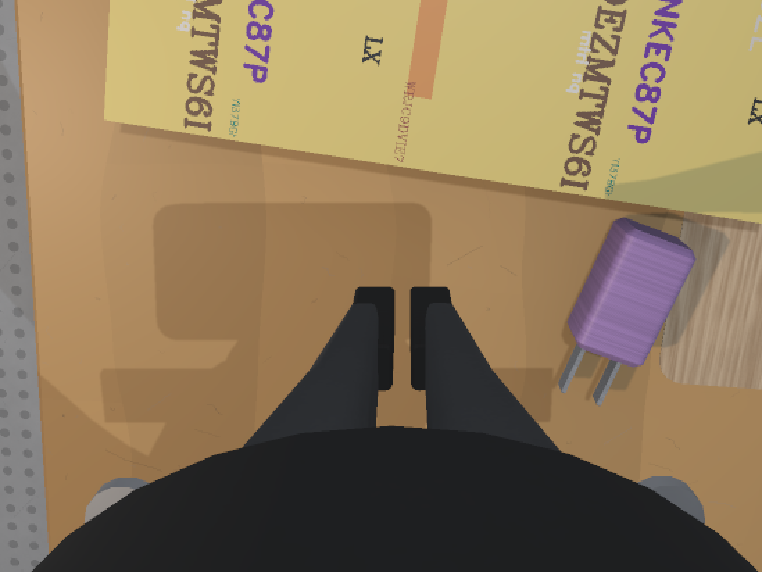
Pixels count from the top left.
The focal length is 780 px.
If you want to line up with the book at [504, 39], is it a left or a right move? Right.
Along the approach axis, how far is the charger at [626, 299] ahead of the jaws? Don't use digits. Eight centimetres.
Quick check: fingertips to the book at [504, 39], along the approach axis, how far? Don't use digits. Seven centimetres.
